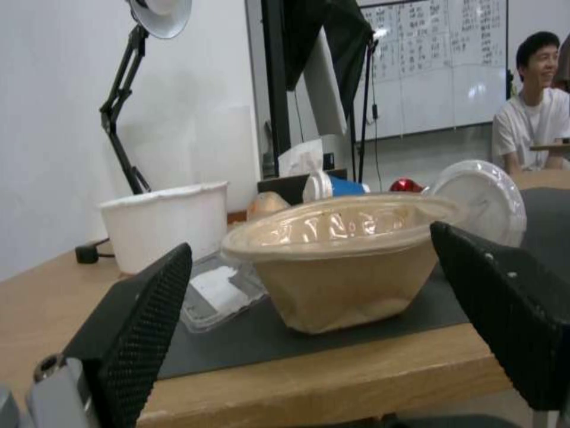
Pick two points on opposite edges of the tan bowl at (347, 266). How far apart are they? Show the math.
Actual size ≈ 11.2 cm
Endpoints: (332, 198), (361, 323)
Size in pixels = √((361 − 332)² + (323 − 198)²) = 128 px
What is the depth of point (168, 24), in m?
0.508
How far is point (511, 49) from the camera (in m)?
2.656
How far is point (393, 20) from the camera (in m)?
2.551
